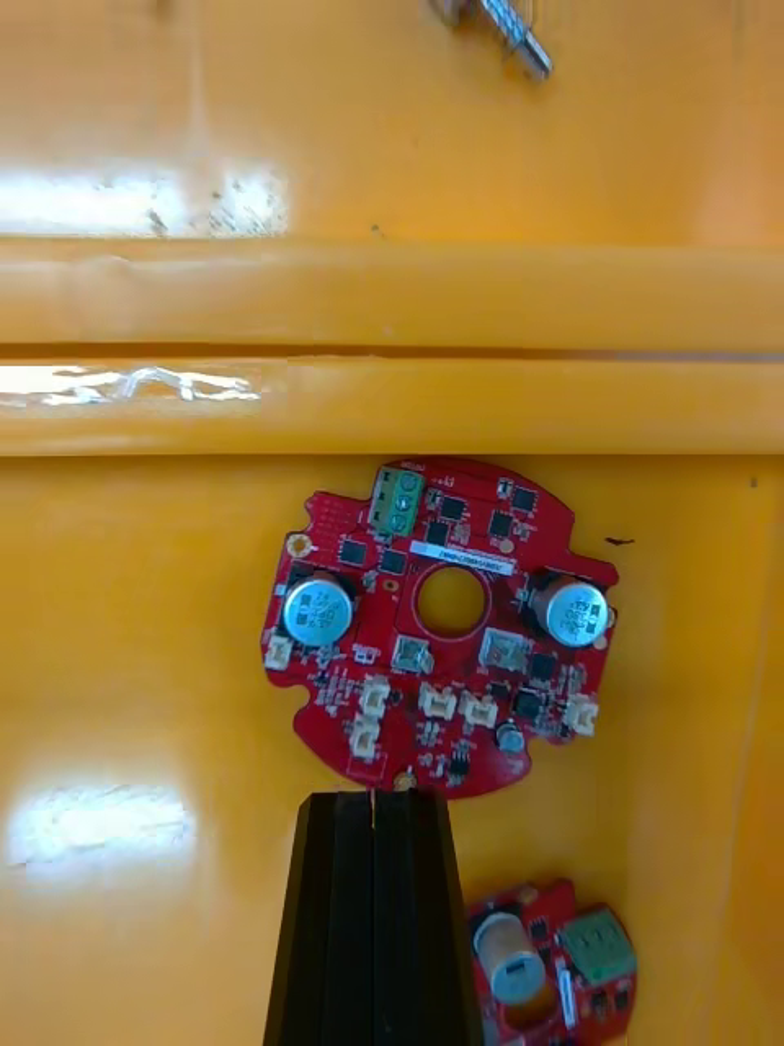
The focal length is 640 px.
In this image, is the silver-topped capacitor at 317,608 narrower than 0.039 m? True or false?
true
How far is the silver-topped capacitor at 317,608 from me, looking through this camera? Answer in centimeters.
15 cm
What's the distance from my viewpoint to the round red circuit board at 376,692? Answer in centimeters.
16 cm
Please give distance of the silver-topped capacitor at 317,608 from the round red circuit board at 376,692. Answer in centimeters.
3 cm
